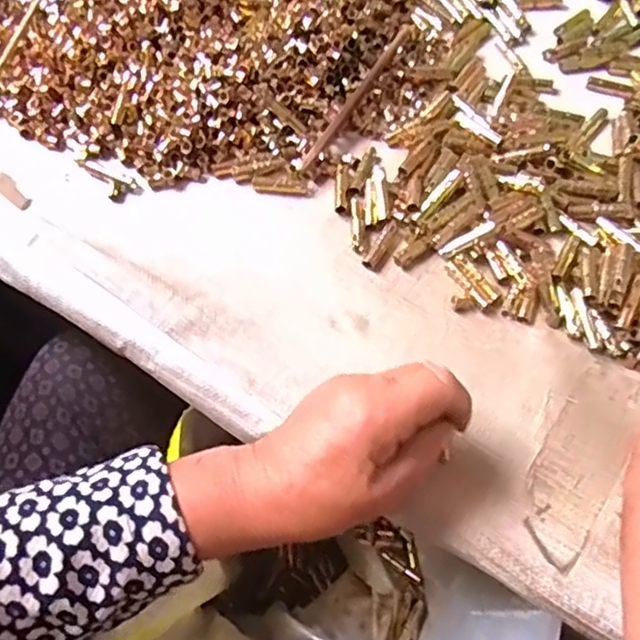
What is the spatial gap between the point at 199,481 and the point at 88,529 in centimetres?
5.3

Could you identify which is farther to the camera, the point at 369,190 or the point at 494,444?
the point at 369,190

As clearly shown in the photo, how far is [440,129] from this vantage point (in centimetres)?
46.7

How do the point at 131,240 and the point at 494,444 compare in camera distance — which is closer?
the point at 494,444

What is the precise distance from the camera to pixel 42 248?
1.389ft

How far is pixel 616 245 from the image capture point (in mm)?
409

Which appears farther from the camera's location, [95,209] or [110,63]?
[110,63]

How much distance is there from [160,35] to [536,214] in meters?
0.325

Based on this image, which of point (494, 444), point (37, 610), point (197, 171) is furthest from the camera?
point (197, 171)

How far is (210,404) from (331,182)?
0.605 ft

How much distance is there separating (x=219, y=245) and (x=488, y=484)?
0.764 ft

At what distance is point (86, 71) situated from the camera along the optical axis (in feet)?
1.617

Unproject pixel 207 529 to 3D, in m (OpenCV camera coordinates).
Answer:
(-0.053, 0.098, 0.295)

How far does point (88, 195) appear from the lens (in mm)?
454

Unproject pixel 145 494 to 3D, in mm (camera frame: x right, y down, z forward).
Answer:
(-83, 83, 299)

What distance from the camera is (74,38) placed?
50.7cm

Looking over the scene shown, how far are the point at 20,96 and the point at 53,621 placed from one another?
39.1 cm

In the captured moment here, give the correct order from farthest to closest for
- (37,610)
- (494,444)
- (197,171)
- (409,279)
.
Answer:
(197,171) > (409,279) > (494,444) > (37,610)

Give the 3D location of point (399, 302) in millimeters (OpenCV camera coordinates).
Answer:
(52, -12, 413)

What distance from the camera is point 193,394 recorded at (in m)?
0.388

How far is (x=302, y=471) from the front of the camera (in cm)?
29.8

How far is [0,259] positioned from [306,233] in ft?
0.693

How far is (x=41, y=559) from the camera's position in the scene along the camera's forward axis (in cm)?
28.3
